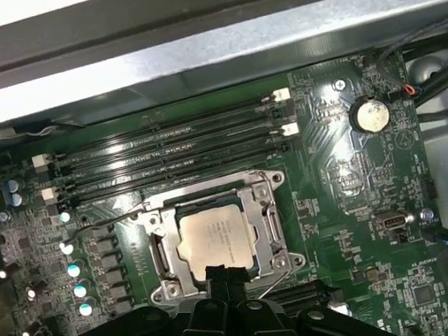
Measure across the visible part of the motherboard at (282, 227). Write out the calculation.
Real size ≈ 28.5 cm
Opposite edges: (11, 285), (434, 196)
Size in pixels = √((434 − 11)² + (285 − 196)²) = 432 px
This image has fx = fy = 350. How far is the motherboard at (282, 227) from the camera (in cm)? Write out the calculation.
Distance = focal length × real size ÷ size in pixels = 350 × 28.5 ÷ 432 = 23.1 cm
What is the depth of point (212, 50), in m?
0.07
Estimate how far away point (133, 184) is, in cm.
22.6
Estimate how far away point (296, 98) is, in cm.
22.4
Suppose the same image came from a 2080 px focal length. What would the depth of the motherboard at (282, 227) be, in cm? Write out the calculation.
Distance = focal length × real size ÷ size in pixels = 2080 × 28.5 ÷ 432 = 137.2 cm
